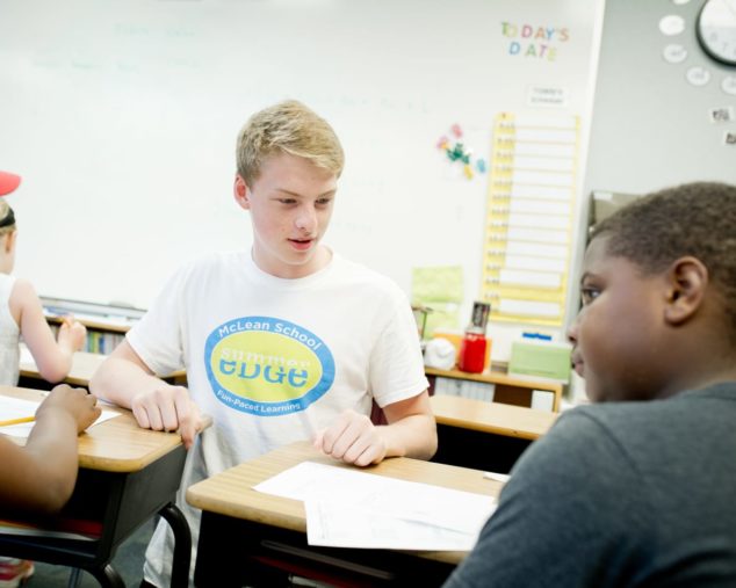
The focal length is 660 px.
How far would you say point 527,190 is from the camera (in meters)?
3.40

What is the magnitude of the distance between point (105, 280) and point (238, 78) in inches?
54.2

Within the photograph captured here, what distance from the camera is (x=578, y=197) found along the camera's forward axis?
3.36 meters

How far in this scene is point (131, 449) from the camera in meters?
1.08

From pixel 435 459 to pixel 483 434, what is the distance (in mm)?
223

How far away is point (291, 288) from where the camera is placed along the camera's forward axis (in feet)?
4.92

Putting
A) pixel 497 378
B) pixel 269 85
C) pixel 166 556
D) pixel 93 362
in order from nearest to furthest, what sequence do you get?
pixel 166 556 → pixel 93 362 → pixel 497 378 → pixel 269 85

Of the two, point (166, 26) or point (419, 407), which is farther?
point (166, 26)

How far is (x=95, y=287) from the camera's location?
3811 mm

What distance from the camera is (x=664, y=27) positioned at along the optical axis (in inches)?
135

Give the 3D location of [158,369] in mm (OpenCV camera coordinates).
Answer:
(-490, 176, 1550)

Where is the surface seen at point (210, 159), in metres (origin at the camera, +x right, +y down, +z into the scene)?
(-0.88, -0.75, 3.71)

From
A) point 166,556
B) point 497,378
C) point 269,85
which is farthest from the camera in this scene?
point 269,85

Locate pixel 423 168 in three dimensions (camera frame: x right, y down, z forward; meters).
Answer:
(0.29, -0.66, 3.51)

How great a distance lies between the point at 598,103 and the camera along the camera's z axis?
3.49m

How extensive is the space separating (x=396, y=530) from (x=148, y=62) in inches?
142

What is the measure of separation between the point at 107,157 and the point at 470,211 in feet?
6.88

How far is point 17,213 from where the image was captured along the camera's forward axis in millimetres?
3867

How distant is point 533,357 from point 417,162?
46.7 inches

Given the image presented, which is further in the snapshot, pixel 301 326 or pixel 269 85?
pixel 269 85

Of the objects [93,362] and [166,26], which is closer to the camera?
[93,362]

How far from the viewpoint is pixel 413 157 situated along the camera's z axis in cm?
352

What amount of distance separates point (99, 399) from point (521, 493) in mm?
1161
